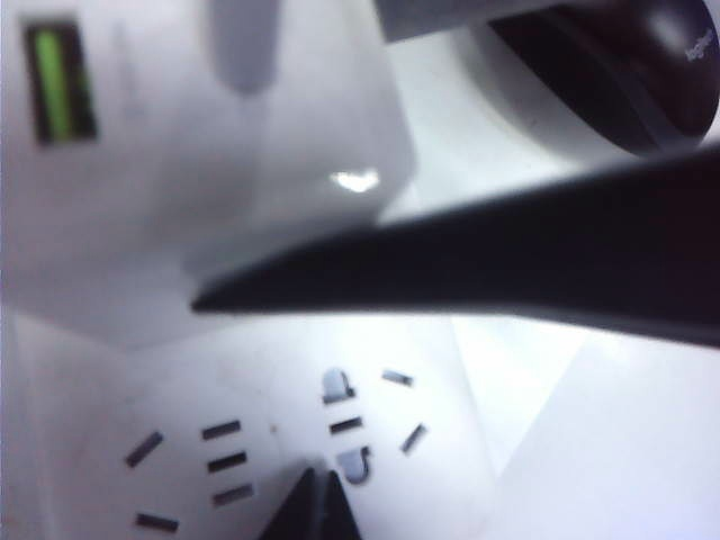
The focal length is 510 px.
Question: Estimate the camera's range to point 644,92.
[a] 351mm
[b] 176mm
Answer: b

Question: Quick sanity check: point 482,383 more than 90mm out from the camera?
[a] Yes
[b] No
Answer: a

Question: Check if point 542,331 is closer to camera than point 536,54.
[a] Yes
[b] No
Answer: a

Question: Please verify whether the lens is less than 120mm from point 655,344.
[a] No
[b] Yes
Answer: a

Question: Need depth of point 331,502 from the camera.
[a] 45mm
[b] 87mm
[c] 334mm
[d] 171mm
Answer: b

Question: What depth would a depth sensor at the camera report for point 648,478?
[a] 158mm
[b] 54mm
[c] 93mm
Answer: a

